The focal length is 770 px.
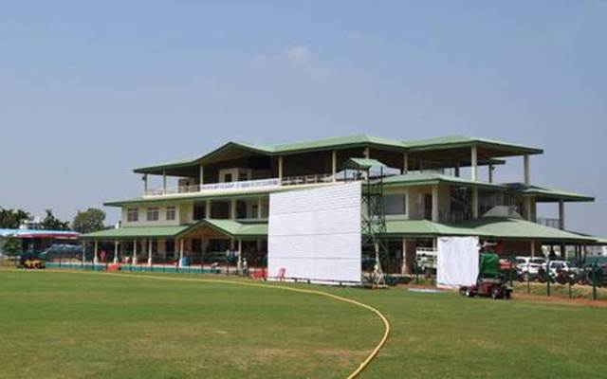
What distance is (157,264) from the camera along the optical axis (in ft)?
244

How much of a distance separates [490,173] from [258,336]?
183 feet

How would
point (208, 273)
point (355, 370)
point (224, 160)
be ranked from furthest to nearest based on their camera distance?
point (224, 160) > point (208, 273) > point (355, 370)

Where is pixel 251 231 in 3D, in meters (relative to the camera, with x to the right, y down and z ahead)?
(-4.35, 3.55, 65.12)

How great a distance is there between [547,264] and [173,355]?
31.7 m

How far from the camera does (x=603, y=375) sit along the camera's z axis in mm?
13039

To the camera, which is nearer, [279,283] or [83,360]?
[83,360]

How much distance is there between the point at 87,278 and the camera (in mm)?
52031

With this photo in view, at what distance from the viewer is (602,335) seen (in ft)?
63.3

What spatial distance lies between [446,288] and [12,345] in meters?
31.5

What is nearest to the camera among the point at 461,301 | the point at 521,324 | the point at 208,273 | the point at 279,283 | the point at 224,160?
the point at 521,324

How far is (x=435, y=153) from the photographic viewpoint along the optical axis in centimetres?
6738

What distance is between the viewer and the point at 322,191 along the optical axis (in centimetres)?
4975

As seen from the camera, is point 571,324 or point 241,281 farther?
point 241,281

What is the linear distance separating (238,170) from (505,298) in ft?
151

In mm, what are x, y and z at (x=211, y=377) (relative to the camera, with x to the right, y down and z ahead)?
(-1448, 2948, 12109)

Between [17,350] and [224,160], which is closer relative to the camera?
[17,350]

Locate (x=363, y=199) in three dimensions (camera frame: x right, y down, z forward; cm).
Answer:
(385, 64, 4944)

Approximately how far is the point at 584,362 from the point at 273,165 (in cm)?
6367

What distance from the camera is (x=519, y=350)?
52.7 ft

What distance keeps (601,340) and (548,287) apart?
20.4m

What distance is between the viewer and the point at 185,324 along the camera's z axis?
1995 centimetres

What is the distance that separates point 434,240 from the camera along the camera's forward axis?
175 feet
